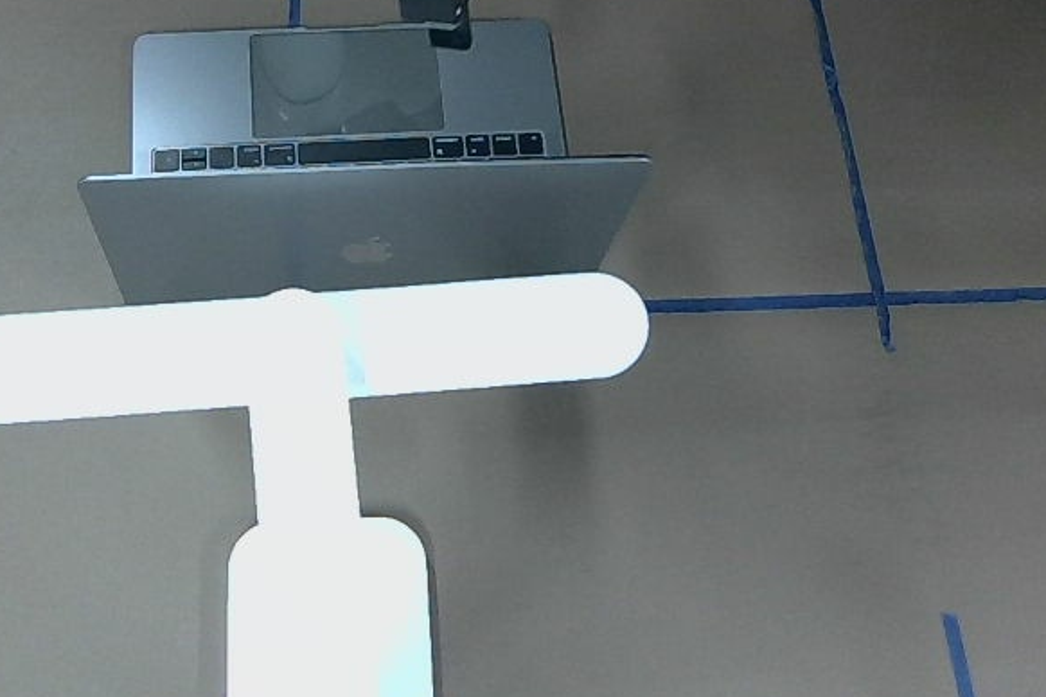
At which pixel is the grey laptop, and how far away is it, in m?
(290, 155), 0.875 m
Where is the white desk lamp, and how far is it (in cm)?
(331, 669), 42.7 cm
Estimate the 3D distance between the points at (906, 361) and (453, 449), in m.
0.32
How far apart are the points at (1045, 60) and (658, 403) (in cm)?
41.9
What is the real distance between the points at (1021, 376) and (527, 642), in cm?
38.6
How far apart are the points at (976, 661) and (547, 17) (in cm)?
51.4
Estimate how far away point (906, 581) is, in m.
0.78
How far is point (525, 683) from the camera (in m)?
0.75
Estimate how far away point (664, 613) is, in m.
0.77
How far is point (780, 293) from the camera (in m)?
0.86
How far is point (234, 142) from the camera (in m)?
0.87
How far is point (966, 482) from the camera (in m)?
0.81
